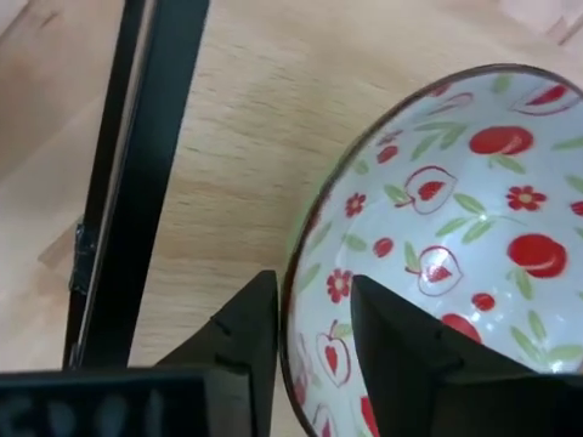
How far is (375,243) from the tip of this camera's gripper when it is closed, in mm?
47

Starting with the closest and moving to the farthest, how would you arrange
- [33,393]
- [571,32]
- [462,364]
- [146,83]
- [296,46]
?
[33,393], [462,364], [146,83], [296,46], [571,32]

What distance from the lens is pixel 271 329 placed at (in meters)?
0.083

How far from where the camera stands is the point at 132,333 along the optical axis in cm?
10.1

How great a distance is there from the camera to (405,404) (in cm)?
7.2

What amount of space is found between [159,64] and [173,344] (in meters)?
0.095

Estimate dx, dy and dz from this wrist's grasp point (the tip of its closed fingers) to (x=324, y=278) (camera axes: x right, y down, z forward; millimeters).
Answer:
(3, 1, 26)

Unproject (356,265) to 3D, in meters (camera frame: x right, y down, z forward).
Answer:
(0.024, 0.017, 0.146)

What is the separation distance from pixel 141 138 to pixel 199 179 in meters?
0.038

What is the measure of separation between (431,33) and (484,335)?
0.395 feet

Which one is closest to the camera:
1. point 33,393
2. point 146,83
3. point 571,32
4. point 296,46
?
point 33,393

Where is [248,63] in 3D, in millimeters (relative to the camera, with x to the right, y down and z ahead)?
(-14, -50, 127)

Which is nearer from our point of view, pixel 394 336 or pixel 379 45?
pixel 394 336

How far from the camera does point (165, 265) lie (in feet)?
0.433

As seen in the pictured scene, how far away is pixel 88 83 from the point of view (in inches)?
9.45

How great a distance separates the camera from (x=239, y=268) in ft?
0.467

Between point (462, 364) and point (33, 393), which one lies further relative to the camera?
point (462, 364)

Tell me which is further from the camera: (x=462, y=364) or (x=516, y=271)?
(x=516, y=271)

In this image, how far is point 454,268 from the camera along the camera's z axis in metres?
0.160

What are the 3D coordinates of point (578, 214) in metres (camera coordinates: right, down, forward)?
(0.107, -0.002, 0.148)

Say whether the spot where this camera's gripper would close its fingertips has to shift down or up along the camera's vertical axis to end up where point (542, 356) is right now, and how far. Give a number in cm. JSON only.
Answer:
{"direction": "down", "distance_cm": 3.4}

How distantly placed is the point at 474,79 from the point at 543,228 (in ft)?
0.233

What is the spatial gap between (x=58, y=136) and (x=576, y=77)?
0.282 meters

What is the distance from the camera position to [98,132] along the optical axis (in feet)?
0.812

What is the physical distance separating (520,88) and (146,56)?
110 millimetres

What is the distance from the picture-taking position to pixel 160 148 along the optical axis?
94mm

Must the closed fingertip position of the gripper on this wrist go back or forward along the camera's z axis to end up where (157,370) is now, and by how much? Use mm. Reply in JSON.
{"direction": "back", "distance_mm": 73}
